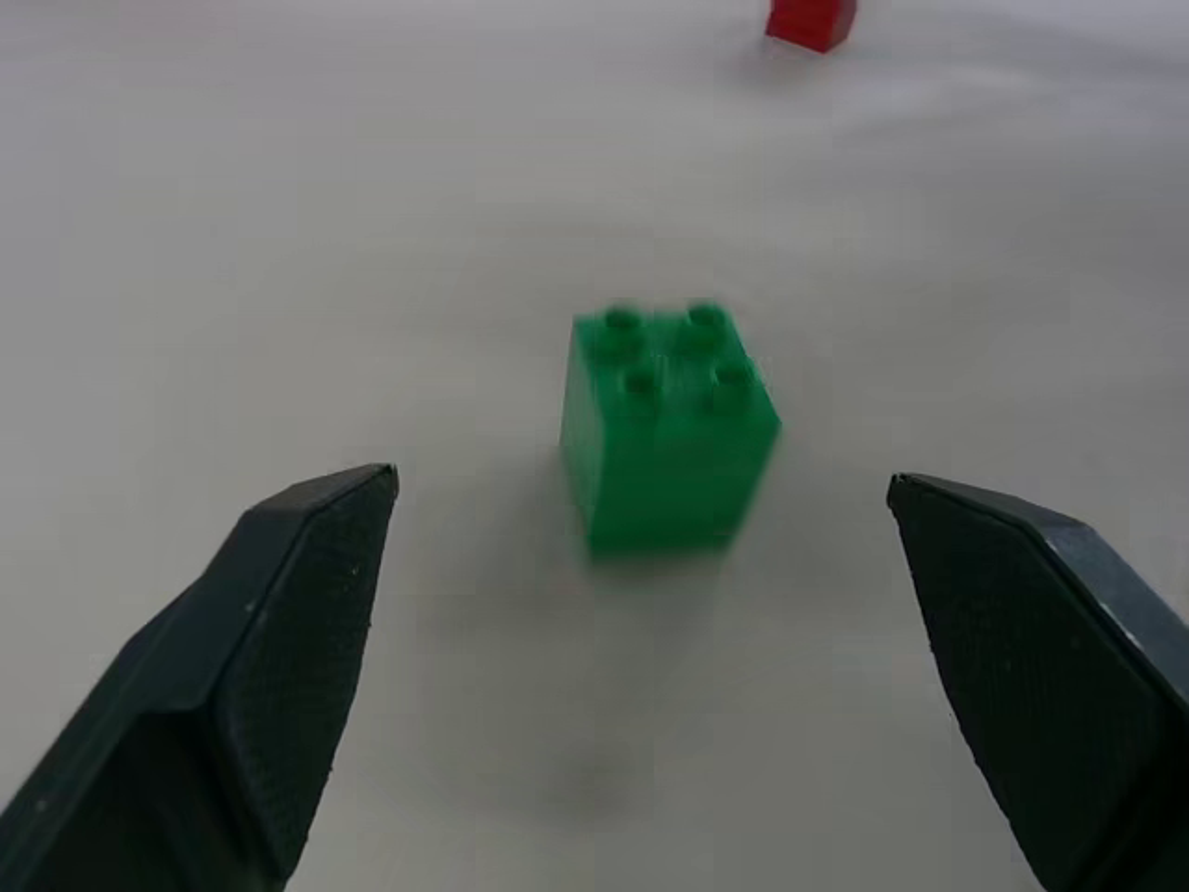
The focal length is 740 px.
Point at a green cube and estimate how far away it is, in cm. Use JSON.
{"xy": [671, 426], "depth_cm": 12.6}
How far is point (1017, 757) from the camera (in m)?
0.071
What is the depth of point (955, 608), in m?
0.083
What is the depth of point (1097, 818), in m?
0.061
